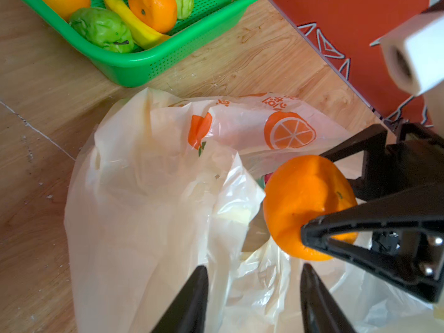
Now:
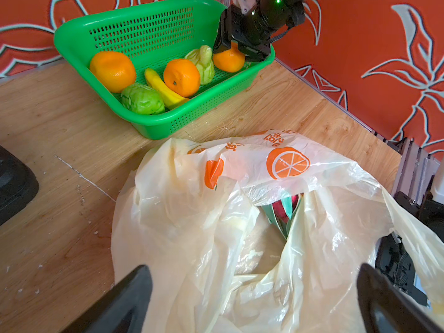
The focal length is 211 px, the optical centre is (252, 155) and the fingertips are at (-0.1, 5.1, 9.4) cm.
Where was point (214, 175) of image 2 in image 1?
[199, 134]
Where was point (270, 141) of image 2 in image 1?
[270, 105]
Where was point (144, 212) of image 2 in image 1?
[105, 179]
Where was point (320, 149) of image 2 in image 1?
[328, 122]
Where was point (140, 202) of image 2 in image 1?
[100, 165]
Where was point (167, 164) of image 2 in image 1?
[141, 119]
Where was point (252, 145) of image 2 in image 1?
[249, 105]
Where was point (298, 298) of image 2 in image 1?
[285, 281]
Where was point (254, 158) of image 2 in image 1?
[250, 119]
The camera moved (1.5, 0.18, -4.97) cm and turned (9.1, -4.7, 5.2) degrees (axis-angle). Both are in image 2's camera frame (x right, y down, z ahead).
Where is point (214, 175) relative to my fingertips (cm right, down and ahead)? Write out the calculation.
Match in image 1: (199, 134)
Lens distortion: small
With the camera's turn undone = (199, 134) rotated by (-9.1, 4.7, -5.2) degrees = (217, 172)
Parallax in x = 217 - 214 = 3 px, too small to triangulate
Depth ~ 27.3 cm
Right of the camera = (x - centre x) * depth / focal length = (214 - 252) * 27.3 / 211 = -4.9 cm
Down from the camera = (y - centre y) * depth / focal length = (175 - 155) * 27.3 / 211 = 2.6 cm
From the fingertips = (right, down, depth) - fingertips = (-4.9, 2.6, 27.3) - (-0.1, 5.1, 9.4) = (-4.8, -2.5, 17.9) cm
Would closing now pinch that exact spot? no
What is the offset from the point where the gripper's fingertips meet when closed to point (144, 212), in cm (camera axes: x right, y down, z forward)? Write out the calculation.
Match in image 1: (105, 179)
Lens distortion: small, but non-square pixels can throw off triangulation
Depth ~ 24.7 cm
Right of the camera ~ -12.8 cm
Down from the camera ~ 6.4 cm
From the fingertips = (right, down, depth) - fingertips = (-12.8, 6.4, 24.7) - (-0.1, 5.1, 9.4) = (-12.7, 1.3, 15.3) cm
Would closing now pinch that exact spot? no
